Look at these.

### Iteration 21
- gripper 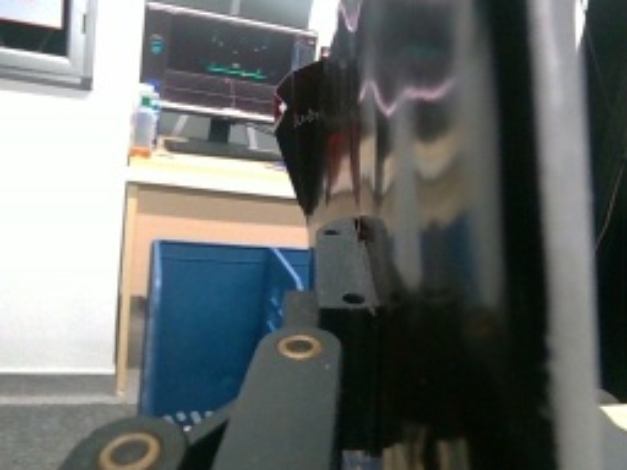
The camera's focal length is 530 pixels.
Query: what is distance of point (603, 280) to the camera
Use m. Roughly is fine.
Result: Around 1.7 m.

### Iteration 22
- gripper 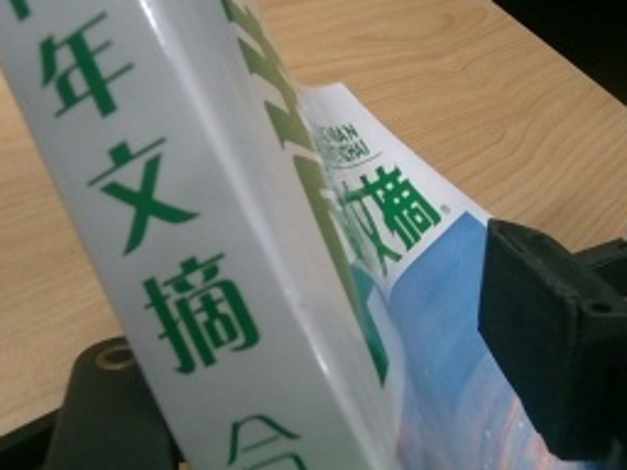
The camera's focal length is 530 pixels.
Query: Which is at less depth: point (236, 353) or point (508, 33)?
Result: Point (236, 353) is closer to the camera.
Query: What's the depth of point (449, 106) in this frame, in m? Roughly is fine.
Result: Its depth is about 0.3 m.

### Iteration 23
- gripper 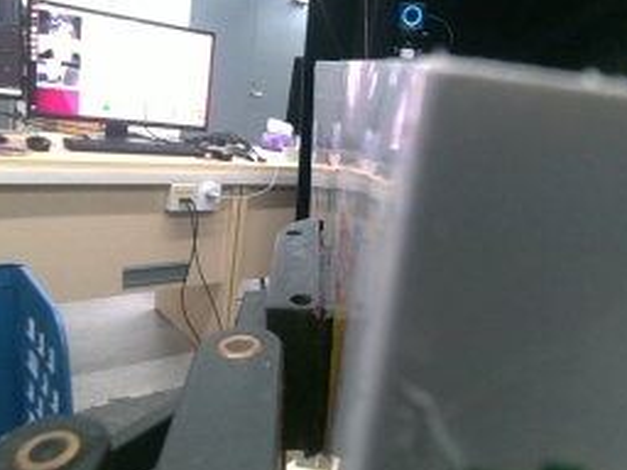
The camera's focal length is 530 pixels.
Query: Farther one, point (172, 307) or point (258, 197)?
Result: Looks like point (172, 307).

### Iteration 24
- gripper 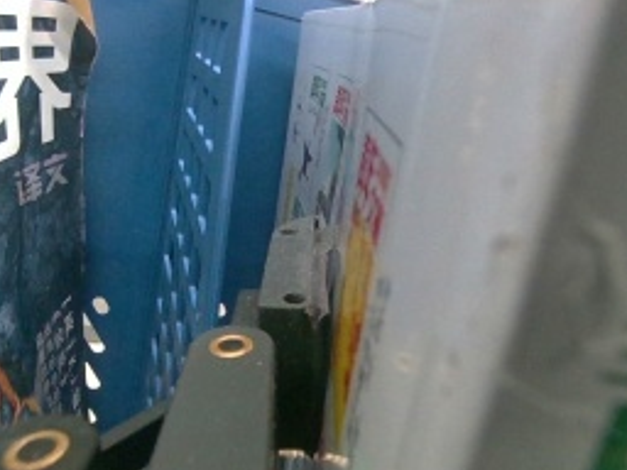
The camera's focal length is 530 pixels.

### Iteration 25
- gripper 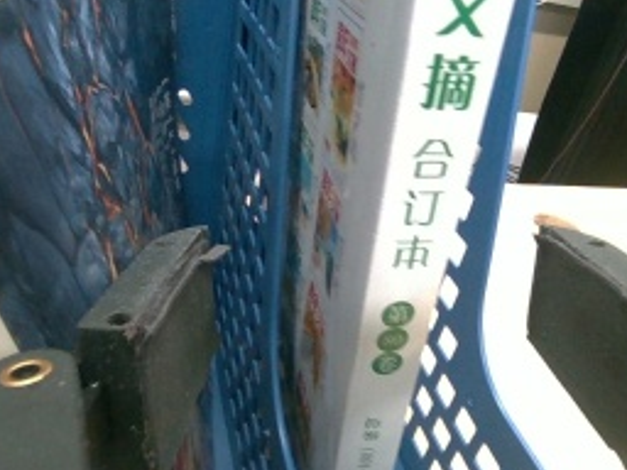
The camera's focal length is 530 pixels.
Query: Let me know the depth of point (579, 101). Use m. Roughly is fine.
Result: Roughly 1.5 m.
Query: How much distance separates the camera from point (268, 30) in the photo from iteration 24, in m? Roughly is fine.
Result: Approximately 0.2 m.
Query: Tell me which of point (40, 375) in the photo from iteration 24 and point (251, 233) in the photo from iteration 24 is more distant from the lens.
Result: Point (251, 233) in the photo from iteration 24 is further away.
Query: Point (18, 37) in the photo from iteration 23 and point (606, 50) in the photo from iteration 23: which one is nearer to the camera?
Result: That would be point (606, 50) in the photo from iteration 23.
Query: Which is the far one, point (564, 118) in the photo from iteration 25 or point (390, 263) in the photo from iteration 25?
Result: My answer is point (564, 118) in the photo from iteration 25.
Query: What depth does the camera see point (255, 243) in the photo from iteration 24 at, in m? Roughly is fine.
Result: Approximately 0.2 m.
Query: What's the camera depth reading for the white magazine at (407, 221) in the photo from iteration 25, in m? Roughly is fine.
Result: Estimated at 0.1 m.
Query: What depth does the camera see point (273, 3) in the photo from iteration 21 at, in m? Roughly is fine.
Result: Depth: 2.2 m.
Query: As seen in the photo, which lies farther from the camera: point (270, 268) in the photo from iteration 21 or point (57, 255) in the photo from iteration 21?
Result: Point (57, 255) in the photo from iteration 21.
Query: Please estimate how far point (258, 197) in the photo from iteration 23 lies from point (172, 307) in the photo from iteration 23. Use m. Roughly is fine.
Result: approx 0.7 m
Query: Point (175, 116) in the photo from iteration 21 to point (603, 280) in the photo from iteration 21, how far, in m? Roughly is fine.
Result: 1.6 m or so.
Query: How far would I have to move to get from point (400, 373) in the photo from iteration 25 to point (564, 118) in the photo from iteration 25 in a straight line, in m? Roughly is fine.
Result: Just about 1.6 m.
